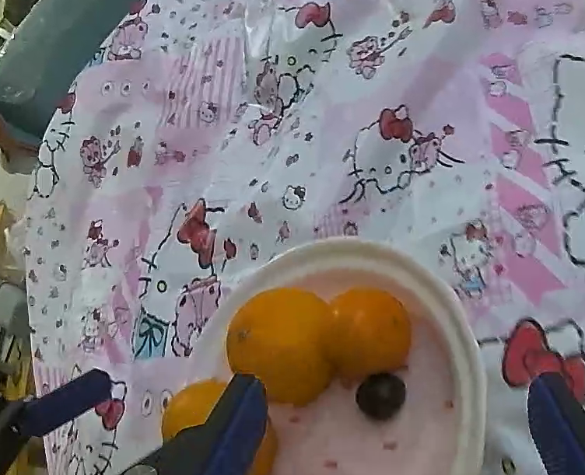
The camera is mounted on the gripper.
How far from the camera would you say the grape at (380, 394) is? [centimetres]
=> 21.9 cm
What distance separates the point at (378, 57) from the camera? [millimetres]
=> 322 mm
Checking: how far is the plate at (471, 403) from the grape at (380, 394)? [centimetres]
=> 5.1 cm
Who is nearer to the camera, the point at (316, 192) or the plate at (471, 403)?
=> the plate at (471, 403)
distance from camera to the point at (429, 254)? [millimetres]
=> 238 mm
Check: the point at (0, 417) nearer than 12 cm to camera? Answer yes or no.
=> no
